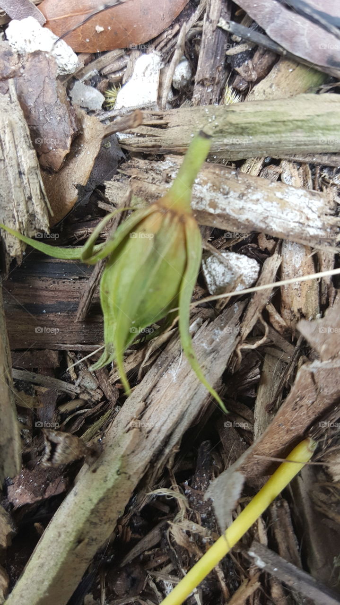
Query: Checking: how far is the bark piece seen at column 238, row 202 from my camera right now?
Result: 13.7 cm
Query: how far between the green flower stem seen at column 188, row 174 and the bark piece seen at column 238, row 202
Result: 2.7 cm
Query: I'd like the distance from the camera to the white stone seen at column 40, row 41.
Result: 14.6 cm
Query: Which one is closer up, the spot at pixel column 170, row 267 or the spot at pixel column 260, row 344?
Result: the spot at pixel column 170, row 267
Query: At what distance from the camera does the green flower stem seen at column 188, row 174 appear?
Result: 11.4 cm
